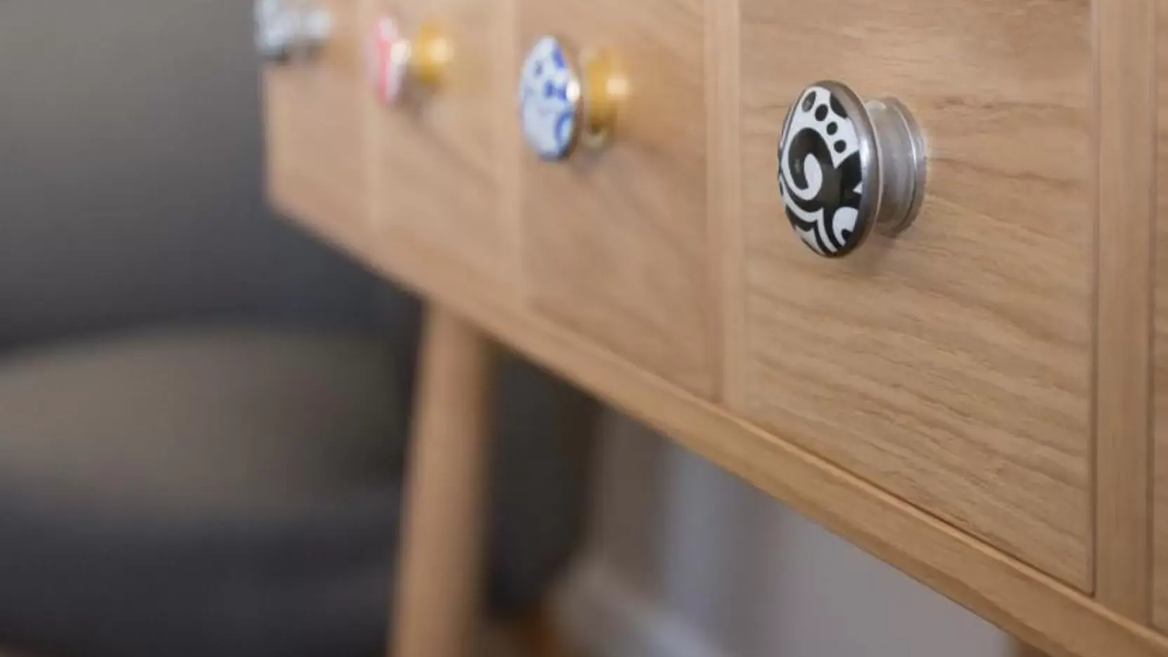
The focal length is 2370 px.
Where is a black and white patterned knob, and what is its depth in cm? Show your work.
Pixel: (848, 167)
Edge pixels: (846, 253), (848, 87)
Size in pixels = √((848 − 846)² + (253 − 87)²) = 166 px
Actual size ≈ 3.8 cm
Depth = focal length × actual size / size in pixels = 2370 × 3.8 / 166 = 54.3 cm
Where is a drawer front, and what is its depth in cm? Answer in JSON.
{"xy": [998, 131], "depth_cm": 52.0}
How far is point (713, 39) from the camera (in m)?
0.62
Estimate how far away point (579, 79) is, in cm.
67.3
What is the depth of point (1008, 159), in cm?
51.8
